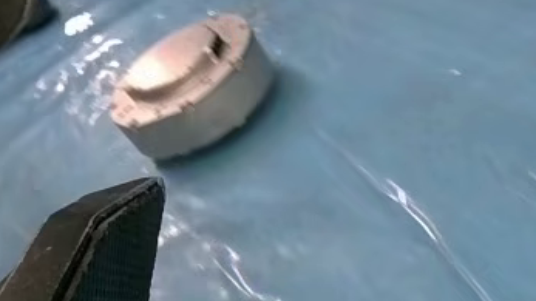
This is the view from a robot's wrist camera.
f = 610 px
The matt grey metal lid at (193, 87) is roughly 8.7 centimeters across.
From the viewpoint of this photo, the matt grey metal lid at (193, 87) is 31.7 centimeters away.
